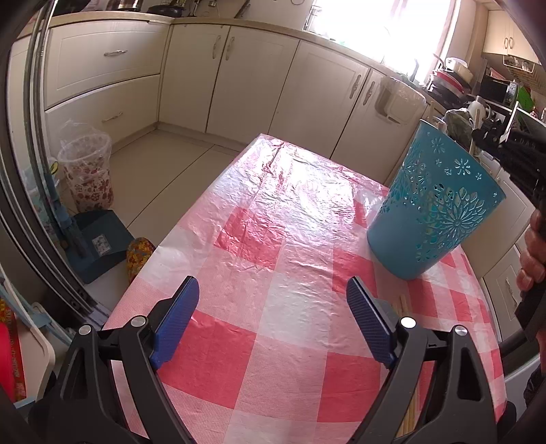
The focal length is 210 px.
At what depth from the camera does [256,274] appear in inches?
6.37

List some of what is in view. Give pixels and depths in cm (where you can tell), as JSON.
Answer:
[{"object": "blue dustpan", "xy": [99, 243], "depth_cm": 52.1}, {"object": "teal cut-out utensil holder", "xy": [433, 205], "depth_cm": 15.2}, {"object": "floral bin", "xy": [89, 171]}, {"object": "red-and-white checked table", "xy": [273, 273], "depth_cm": 16.8}]

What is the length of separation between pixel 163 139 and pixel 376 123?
1.22 metres

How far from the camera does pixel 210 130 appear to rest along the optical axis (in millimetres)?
1130

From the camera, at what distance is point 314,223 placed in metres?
0.23

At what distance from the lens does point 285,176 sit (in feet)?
0.92

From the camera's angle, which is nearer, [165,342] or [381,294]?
[165,342]

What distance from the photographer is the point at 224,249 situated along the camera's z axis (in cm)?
16.8

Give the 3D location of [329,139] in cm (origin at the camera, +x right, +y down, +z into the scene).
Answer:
(30.8, -44.2, 103.4)

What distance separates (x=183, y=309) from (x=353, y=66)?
3.689ft

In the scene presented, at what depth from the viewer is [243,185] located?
0.23 meters

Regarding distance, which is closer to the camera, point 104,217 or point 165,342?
point 165,342

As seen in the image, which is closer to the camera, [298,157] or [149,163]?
[298,157]

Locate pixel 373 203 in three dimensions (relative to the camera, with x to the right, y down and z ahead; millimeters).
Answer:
(168, -30, 315)

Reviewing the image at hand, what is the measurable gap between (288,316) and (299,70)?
1068 mm

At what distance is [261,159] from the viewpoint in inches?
11.35

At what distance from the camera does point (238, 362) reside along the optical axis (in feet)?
0.35

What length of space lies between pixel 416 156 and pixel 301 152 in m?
0.22
